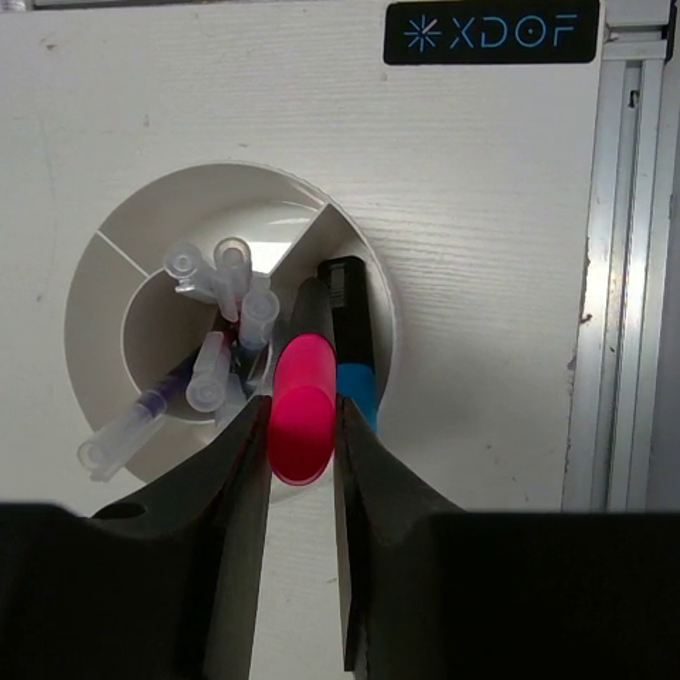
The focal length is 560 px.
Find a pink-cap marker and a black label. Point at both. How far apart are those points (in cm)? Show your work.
Pink-cap marker: at (303, 371), depth: about 13.7 cm
Black label: at (492, 30), depth: about 29.5 cm
Gap in the image plane: about 20.0 cm
Depth gap = 29.5 - 13.7 = 15.8 cm
Distance = sqrt(gap in the image plane^2 + depth gap^2) = sqrt(20.0^2 + 15.8^2) = 25.5 cm
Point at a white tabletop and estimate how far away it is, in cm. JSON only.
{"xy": [469, 172], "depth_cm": 30.1}
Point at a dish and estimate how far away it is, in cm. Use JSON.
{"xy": [99, 291], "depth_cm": 26.0}
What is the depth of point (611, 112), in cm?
29.9
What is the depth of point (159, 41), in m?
0.330
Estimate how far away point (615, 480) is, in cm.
31.0
